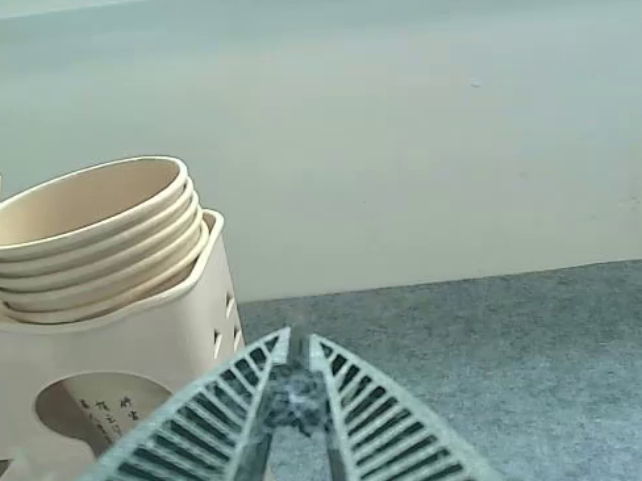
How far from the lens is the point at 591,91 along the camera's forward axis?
0.415m

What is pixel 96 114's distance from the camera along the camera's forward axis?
0.442 meters

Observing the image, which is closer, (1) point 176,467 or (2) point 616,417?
(1) point 176,467

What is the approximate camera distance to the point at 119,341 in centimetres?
19.1

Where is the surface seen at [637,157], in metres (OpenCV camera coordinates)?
(0.235, -0.062, 0.435)

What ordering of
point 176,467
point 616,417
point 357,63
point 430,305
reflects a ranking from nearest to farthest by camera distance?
point 176,467 → point 616,417 → point 357,63 → point 430,305

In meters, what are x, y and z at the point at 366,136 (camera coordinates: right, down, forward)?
(0.034, -0.078, 0.438)

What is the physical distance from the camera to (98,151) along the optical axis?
454 millimetres

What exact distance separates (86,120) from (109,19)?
7.7cm

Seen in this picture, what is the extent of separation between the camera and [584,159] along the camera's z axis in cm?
43.8

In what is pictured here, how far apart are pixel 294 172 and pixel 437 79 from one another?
126 mm

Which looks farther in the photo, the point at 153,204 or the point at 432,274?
the point at 432,274

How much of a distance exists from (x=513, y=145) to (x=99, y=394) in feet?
1.113

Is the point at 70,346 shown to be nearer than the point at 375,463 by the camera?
No

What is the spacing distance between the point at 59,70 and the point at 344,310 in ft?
0.896

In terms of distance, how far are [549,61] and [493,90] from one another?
0.135 ft

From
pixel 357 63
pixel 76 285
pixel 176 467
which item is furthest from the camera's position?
pixel 357 63

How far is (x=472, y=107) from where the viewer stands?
425 mm

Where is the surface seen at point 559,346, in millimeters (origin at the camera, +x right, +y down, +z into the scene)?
(157, 69, 386)

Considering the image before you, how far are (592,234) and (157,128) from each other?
0.345m

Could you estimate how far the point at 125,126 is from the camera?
1.459 ft

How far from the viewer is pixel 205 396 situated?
4.23 inches

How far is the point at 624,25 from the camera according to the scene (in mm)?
395
